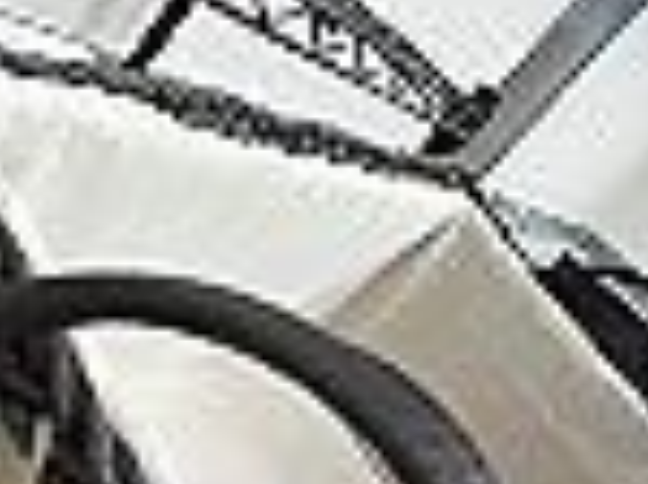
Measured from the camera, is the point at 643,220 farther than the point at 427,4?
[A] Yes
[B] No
[A]
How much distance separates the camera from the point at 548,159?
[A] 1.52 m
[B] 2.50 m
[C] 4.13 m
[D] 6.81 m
[B]
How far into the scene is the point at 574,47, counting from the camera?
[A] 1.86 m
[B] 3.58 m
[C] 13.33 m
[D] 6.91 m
[A]
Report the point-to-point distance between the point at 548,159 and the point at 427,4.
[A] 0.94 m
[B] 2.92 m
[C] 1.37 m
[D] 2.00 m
[C]
